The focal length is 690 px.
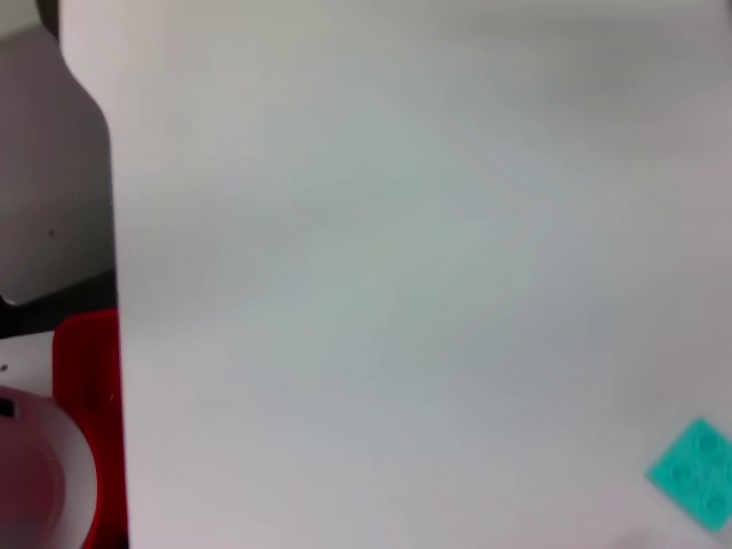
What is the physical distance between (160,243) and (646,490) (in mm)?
237

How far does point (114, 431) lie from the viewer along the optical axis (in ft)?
2.526

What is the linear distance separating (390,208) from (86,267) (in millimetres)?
859

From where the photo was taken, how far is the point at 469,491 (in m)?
0.282

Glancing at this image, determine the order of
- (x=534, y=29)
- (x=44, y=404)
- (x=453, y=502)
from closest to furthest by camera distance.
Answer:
(x=453, y=502) → (x=534, y=29) → (x=44, y=404)

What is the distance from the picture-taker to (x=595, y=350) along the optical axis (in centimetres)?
29.4

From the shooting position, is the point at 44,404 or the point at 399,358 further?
the point at 44,404

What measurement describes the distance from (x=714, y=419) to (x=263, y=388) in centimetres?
18.6

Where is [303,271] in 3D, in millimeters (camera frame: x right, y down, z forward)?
(-32, -3, 316)

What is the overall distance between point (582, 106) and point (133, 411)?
0.815 ft

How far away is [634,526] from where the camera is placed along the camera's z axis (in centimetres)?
27.3

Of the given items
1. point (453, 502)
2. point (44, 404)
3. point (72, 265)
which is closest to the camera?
point (453, 502)

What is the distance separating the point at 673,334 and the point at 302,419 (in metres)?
0.160

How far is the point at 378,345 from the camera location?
0.992ft

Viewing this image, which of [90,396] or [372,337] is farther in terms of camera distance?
[90,396]

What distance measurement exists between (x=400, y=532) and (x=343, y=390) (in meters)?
0.062

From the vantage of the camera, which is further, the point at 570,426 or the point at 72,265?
the point at 72,265

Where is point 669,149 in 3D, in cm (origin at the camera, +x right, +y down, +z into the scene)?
(13.5, -5.9, 31.9)

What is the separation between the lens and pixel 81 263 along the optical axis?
1.044m

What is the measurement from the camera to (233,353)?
1.009 ft

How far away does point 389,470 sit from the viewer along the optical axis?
0.287m

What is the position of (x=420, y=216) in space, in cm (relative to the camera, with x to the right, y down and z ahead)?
(2.2, -2.8, 31.9)

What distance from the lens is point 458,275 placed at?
0.309 metres
